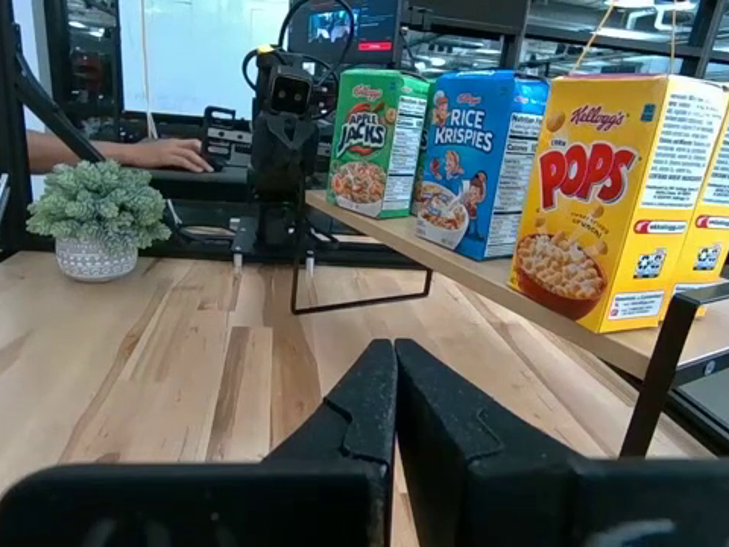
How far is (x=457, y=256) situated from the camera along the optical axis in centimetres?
35.3

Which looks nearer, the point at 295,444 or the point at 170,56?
the point at 295,444

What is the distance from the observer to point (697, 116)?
0.218 metres

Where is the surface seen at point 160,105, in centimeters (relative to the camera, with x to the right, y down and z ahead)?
(-100.2, -82.2, 238.3)

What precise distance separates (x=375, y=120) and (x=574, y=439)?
0.313 m

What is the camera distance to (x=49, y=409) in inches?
14.58

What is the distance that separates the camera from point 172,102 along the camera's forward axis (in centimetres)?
238.7

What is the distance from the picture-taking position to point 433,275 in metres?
0.775

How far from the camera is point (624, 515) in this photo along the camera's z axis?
3.6 cm

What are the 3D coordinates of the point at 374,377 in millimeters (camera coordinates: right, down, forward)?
(2, 18, 84)

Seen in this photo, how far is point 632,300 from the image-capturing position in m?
0.243

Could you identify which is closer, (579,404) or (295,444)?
(295,444)

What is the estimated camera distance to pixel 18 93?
2.050ft

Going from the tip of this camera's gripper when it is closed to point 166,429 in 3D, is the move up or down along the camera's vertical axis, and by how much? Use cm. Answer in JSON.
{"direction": "down", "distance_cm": 9.8}

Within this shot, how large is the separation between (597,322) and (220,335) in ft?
1.252

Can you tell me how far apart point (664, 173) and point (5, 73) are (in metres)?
0.738

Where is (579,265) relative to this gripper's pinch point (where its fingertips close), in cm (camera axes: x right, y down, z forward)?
(10.1, -2.3, 14.2)

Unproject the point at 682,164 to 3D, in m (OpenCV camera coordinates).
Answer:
(0.143, -0.049, 0.224)

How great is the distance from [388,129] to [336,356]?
0.742 feet

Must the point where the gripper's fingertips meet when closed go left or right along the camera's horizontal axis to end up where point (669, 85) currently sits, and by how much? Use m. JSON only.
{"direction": "right", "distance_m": 0.119}

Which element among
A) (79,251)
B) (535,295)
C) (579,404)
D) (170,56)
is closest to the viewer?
(535,295)

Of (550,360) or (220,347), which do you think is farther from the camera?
(550,360)

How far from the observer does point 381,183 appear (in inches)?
16.82

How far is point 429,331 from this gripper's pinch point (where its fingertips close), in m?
0.477

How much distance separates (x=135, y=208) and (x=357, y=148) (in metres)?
0.309

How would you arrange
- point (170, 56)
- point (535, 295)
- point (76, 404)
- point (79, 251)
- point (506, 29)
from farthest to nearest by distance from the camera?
1. point (170, 56)
2. point (506, 29)
3. point (79, 251)
4. point (76, 404)
5. point (535, 295)

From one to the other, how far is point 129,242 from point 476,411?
23.57 inches
